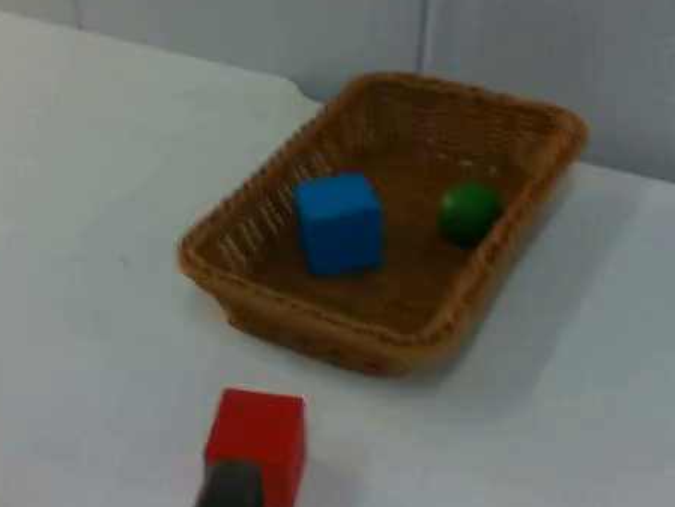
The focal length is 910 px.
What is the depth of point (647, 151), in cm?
74.9
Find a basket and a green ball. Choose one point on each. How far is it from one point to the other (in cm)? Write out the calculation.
Basket: pixel (421, 136), depth ≈ 75.7 cm
Green ball: pixel (471, 208), depth ≈ 63.9 cm
Offset in the image plane ≈ 6.9 cm
Depth offset = 75.7 - 63.9 = 11.8 cm
Distance = sqrt(offset in the image plane^2 + depth offset^2) = sqrt(6.9^2 + 11.8^2) = 13.7 cm
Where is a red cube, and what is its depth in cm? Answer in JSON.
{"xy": [257, 426], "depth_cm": 50.2}
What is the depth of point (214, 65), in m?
0.941
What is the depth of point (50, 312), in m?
0.667
